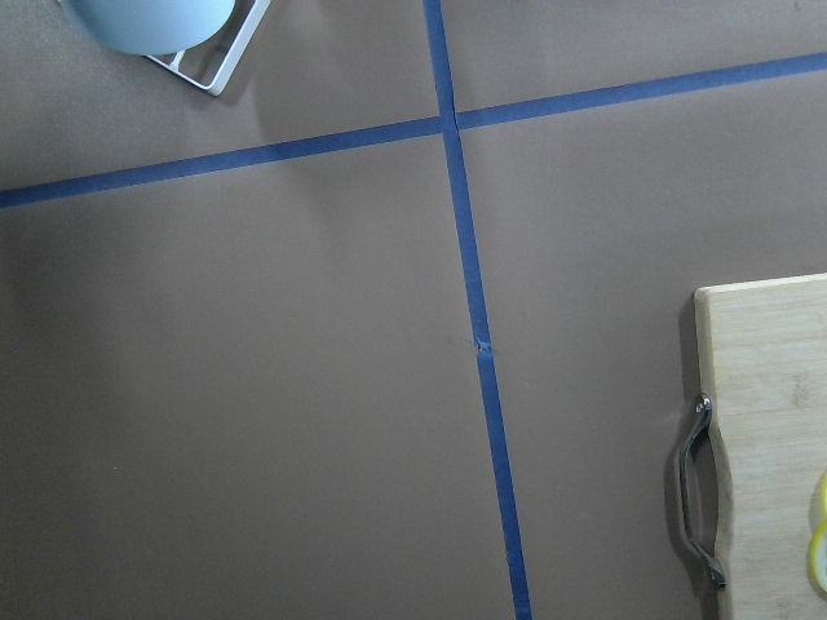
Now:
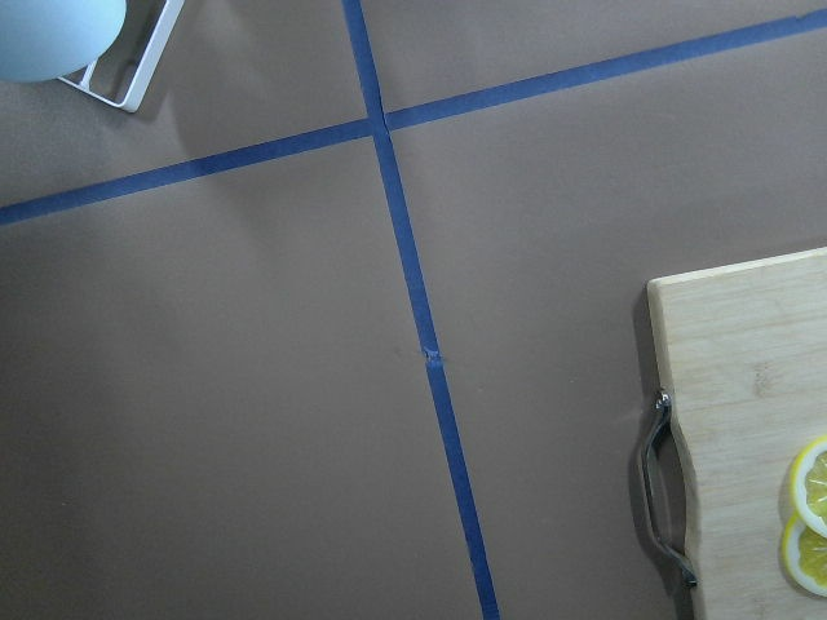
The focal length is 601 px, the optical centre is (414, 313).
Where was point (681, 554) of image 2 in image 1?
[711, 556]
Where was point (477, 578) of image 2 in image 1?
[511, 566]
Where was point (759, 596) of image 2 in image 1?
[785, 601]
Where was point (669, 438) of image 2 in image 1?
[706, 442]
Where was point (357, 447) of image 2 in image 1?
[404, 430]
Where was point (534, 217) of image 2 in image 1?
[591, 221]
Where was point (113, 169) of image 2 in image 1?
[192, 148]
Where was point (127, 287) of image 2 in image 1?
[196, 261]
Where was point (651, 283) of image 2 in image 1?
[700, 291]
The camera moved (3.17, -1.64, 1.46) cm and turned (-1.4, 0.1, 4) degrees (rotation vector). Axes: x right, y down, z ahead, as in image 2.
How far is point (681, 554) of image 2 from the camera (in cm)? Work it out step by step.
Match in image 1: (711, 556)
Lens distortion: small
Corrected for the turn = (711, 556) rotated by (1.4, -0.1, -4) degrees = (723, 518)
Parallax in x = 723 - 681 = 42 px
Pixels from centre = 723 - 414 = 309 px
Depth = (focal length · move right - pixels from centre · move ahead) / parallax = (601 · 3.17 - 309 · 1.46) / 42 = (1905.17 - 451.14) / 42 = 1454.03 / 42 = 34.6 cm
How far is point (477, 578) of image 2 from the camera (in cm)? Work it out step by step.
Match in image 1: (511, 566)
Lens distortion: small
Corrected for the turn = (511, 566) rotated by (1.4, -0.1, -4) degrees = (526, 542)
Parallax in x = 526 - 477 = 49 px
Pixels from centre = 526 - 414 = 112 px
Depth = (focal length · move right - pixels from centre · move ahead) / parallax = (601 · 3.17 - 112 · 1.46) / 49 = (1905.17 - 163.52) / 49 = 1741.65 / 49 = 35.5 cm
